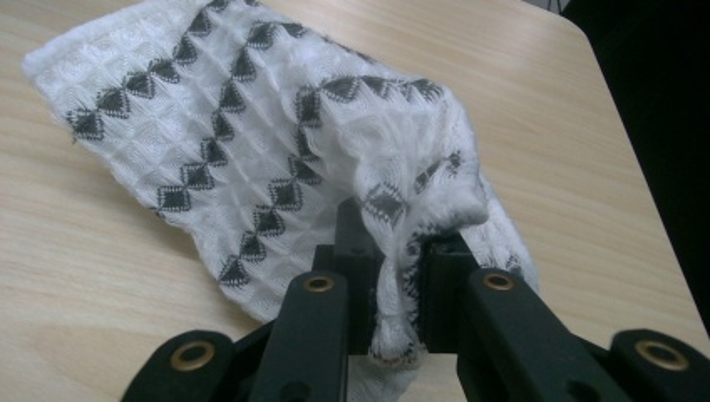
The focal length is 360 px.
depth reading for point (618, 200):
0.210m
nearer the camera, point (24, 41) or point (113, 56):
Point (113, 56)
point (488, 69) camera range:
0.246m
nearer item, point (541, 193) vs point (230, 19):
Point (230, 19)
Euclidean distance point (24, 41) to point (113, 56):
0.113m
